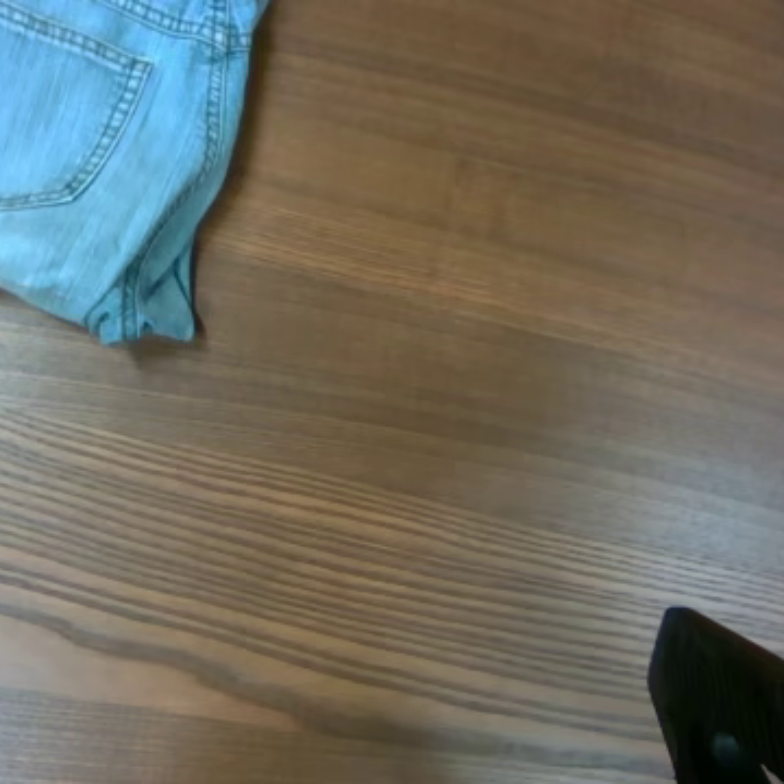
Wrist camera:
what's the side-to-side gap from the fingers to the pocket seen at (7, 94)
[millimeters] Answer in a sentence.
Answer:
For the fingers to line up with the pocket seen at (7, 94), the hand should shift 168 millimetres to the left.
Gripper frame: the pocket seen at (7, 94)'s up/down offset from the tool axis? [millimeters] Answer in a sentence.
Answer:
In the eye-in-hand camera, the up/down gap between the gripper's aim and the pocket seen at (7, 94) is 50 millimetres up.
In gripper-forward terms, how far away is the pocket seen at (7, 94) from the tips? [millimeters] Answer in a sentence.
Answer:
The axial distance from the jaws to the pocket seen at (7, 94) is 341 millimetres.
